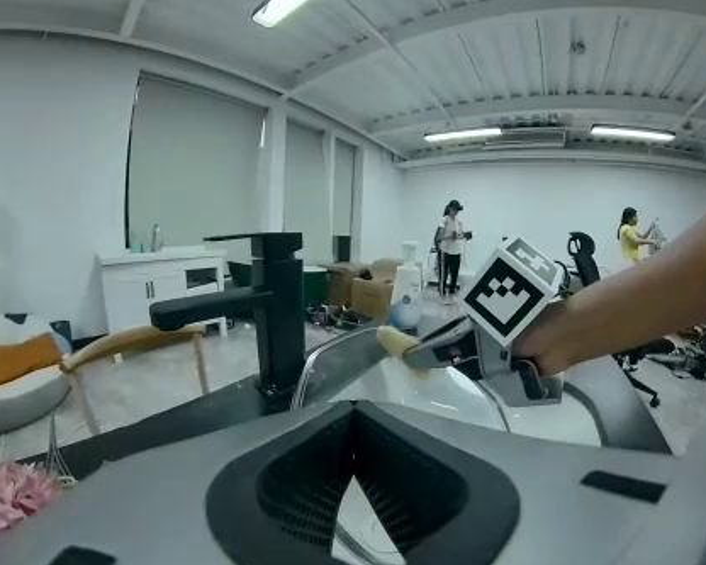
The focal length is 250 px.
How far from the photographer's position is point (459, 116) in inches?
116.53

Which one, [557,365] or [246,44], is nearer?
[557,365]

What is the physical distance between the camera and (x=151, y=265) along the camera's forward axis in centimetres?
162.3

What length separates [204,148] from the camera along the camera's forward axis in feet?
7.470

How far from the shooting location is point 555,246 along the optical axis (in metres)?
3.620

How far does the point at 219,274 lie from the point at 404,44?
8.678 feet

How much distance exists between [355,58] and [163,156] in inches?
82.97

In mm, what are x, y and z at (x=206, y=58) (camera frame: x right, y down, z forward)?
(-1421, -2165, 1739)

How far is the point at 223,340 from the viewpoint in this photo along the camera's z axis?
6.810 feet

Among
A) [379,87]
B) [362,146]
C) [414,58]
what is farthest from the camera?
[362,146]

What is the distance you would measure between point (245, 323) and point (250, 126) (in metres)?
2.323

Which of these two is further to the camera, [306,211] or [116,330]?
[306,211]

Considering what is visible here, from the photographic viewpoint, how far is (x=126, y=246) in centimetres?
184.0

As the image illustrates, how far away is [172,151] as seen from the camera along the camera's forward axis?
6.626 feet

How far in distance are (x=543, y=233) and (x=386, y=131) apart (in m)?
3.142

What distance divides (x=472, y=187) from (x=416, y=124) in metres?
1.611

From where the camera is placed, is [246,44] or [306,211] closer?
[246,44]

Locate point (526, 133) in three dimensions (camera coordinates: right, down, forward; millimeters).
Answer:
(2619, -2212, 3031)

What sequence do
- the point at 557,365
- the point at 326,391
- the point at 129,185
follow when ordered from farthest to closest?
the point at 129,185 → the point at 326,391 → the point at 557,365

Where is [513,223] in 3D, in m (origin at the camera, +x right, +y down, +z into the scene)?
(2.793, -1.015, 3.944)

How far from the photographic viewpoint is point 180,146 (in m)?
2.075

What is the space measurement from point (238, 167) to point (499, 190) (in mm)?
4147

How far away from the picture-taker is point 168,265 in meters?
1.730
